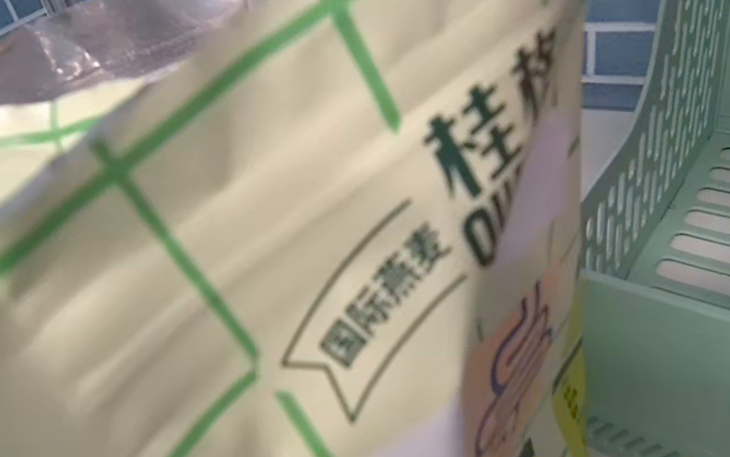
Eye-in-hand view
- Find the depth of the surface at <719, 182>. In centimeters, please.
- 41.1 cm
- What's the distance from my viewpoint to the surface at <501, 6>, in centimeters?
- 6.6 cm
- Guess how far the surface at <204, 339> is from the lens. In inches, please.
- 2.4 in
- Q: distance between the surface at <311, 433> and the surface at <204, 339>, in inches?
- 0.6 in
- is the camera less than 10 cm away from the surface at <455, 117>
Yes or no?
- yes
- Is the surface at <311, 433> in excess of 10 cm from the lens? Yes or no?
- no
